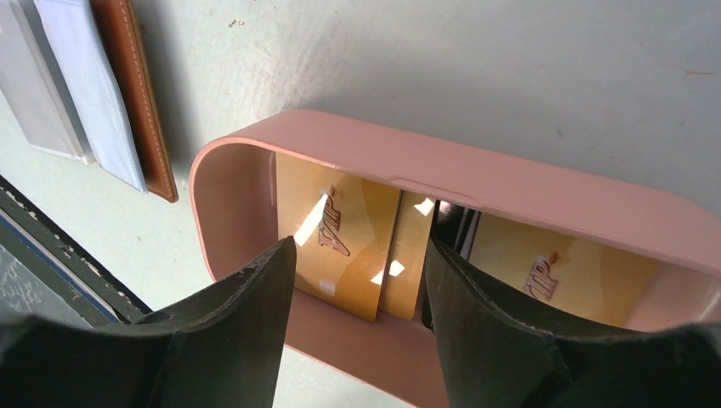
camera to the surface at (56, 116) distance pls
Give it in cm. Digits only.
21.6
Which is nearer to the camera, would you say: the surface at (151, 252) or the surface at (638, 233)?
surface at (638, 233)
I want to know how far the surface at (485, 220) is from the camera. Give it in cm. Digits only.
13.0
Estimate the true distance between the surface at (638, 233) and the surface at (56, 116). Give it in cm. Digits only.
28.7
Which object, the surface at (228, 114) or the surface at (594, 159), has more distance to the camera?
surface at (228, 114)
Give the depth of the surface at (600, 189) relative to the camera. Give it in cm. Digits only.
10.7
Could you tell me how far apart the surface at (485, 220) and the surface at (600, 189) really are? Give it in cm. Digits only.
3.7
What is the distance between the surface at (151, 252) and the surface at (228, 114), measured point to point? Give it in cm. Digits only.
16.0
